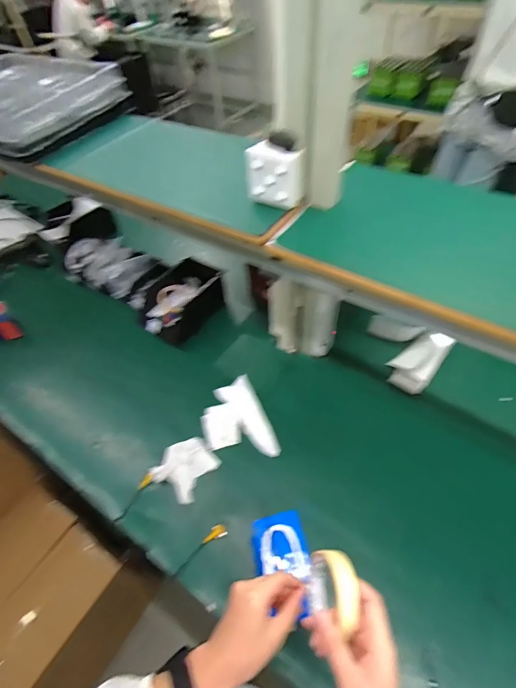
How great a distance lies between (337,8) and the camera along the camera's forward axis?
1.401 ft

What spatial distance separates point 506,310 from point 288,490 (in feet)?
1.940

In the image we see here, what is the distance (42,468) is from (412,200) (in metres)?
1.245

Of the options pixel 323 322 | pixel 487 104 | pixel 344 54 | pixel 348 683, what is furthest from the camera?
pixel 487 104

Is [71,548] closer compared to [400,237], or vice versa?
[400,237]

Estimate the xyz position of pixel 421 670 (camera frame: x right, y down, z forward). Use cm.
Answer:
(26.8, 53.3, 58.1)

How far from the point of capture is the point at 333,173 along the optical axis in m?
0.610

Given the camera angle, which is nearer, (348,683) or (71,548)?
(348,683)

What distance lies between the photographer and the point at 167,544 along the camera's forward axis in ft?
2.329

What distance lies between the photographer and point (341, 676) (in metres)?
0.346

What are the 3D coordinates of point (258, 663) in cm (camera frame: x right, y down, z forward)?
(0.0, 35.1, 39.0)

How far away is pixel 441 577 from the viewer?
2.082 ft

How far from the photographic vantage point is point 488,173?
190.9cm

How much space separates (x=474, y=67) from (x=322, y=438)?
6.477 ft

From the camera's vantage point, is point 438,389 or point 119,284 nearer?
point 438,389

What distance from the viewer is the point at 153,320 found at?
1.063m

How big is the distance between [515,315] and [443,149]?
1.784m

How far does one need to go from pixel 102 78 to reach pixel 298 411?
3.106ft

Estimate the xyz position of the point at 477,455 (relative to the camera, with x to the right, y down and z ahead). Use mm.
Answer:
(435, 220, 703)

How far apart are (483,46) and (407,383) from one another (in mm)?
1755

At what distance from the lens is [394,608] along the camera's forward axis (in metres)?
0.632

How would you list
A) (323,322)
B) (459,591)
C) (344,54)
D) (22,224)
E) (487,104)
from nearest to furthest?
(344,54)
(459,591)
(323,322)
(487,104)
(22,224)

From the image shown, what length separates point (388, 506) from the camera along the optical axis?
71.6 cm
